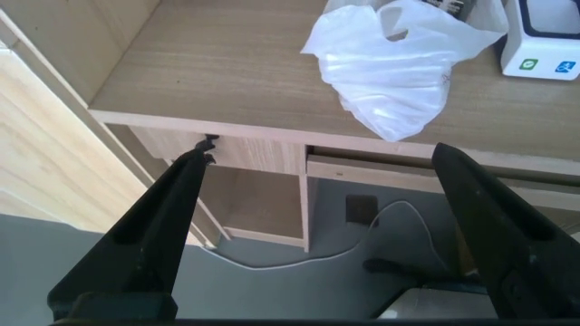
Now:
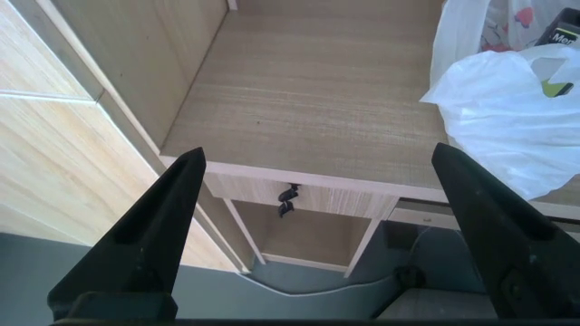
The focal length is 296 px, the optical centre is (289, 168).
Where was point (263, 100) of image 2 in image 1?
[186, 63]
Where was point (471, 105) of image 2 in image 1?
[334, 52]
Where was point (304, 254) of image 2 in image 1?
[263, 227]
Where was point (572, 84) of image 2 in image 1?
[407, 29]
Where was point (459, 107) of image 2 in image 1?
[327, 54]
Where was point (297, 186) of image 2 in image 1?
[216, 139]
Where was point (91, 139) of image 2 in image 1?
[21, 91]
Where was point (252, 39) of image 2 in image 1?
[187, 13]
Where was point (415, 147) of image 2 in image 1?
[312, 99]
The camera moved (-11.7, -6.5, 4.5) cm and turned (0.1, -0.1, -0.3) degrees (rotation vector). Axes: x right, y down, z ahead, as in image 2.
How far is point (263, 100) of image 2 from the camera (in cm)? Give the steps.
Match in image 1: (186, 63)
Lens distortion: small
Corrected for the turn = (186, 63) rotated by (-0.1, 0.1, 0.3) degrees = (187, 63)
Parallax in x = 187 − 263 = -76 px
Pixels from centre = 187 − 289 = -102 px
Depth = (focal length × move right − pixels from centre × move ahead) / parallax = (296 × (-11.7) − (-102) × 4.5) / (-76) = (-3463.2 − (-459)) / (-76) = -3004.2 / (-76) = 39.5 cm
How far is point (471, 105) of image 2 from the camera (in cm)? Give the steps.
Match in image 1: (334, 52)
Lens distortion: small
Corrected for the turn = (334, 52) rotated by (-0.1, 0.1, 0.3) degrees = (335, 53)
Parallax in x = 335 − 471 = -136 px
Pixels from centre = 335 − 289 = 46 px
Depth = (focal length × move right − pixels from centre × move ahead) / parallax = (296 × (-11.7) − 46 × 4.5) / (-136) = (-3463.2 − 207) / (-136) = -3670.2 / (-136) = 27.0 cm
